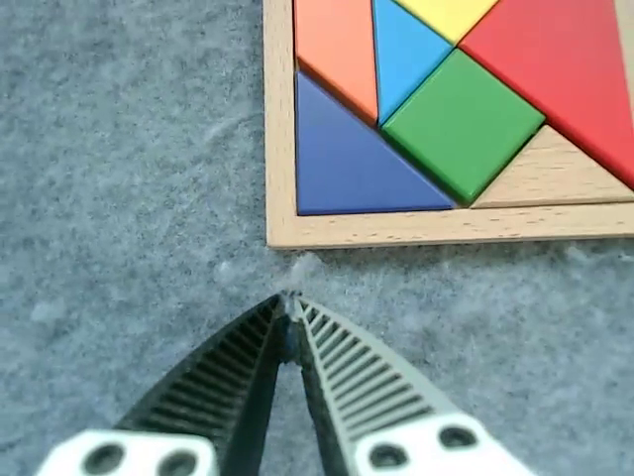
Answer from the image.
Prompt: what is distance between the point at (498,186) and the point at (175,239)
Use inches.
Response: 4 inches

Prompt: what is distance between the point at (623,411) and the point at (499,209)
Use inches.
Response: 3 inches

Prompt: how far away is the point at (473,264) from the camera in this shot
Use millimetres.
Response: 137 millimetres

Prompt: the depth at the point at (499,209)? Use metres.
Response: 0.13 metres

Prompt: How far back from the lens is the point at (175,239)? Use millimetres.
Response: 148 millimetres

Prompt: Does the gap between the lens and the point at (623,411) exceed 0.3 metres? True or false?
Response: false

